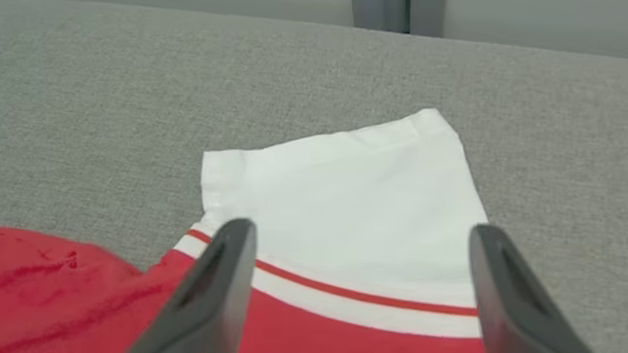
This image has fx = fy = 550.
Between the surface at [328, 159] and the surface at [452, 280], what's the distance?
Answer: 3.5 in
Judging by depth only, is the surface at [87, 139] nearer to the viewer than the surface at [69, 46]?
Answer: yep
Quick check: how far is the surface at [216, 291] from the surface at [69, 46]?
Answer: 13.2 in
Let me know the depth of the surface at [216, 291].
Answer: 3.4 in
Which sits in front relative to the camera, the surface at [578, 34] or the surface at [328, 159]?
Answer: the surface at [328, 159]
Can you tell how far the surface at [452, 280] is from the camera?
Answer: 9.2 in
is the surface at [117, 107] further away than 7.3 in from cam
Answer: yep
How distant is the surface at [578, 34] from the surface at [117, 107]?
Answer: 19.3 in
